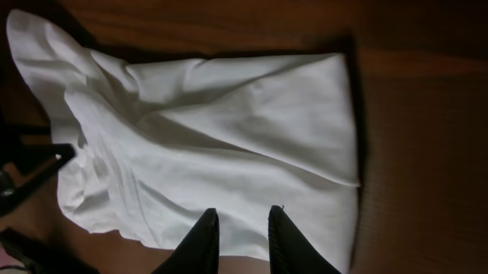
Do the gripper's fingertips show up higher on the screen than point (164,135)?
no
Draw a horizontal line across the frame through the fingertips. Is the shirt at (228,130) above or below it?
above
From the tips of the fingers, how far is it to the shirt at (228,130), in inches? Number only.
4.1
